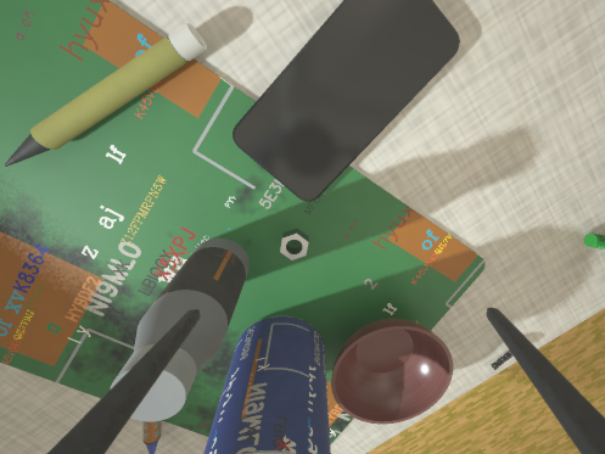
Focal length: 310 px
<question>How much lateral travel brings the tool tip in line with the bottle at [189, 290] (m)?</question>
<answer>Approximately 0.083 m to the left.</answer>
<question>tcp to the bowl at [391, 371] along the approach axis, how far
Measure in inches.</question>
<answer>About 5.3 in.</answer>
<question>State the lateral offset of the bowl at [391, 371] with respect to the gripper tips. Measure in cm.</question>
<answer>About 4.3 cm to the right.</answer>
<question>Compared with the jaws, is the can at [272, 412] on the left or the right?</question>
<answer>Hmm, left.</answer>
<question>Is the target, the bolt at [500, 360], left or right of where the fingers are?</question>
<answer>right</answer>
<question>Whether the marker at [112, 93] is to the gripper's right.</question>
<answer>no</answer>
